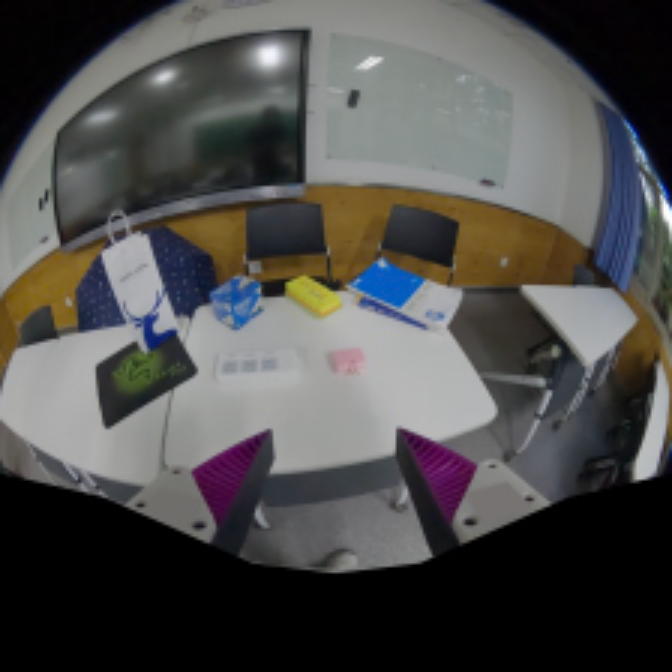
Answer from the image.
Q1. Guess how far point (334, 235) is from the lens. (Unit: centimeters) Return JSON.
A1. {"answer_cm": 169}

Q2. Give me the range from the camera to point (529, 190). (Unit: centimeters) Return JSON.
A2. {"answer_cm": 158}

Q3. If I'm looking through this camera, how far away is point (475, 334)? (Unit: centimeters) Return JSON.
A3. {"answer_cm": 187}

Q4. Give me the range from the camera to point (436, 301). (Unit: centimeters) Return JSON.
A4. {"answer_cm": 73}

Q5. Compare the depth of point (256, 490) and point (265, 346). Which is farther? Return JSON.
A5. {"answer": "point (265, 346)"}

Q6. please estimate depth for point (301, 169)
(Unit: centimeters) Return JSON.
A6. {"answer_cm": 124}

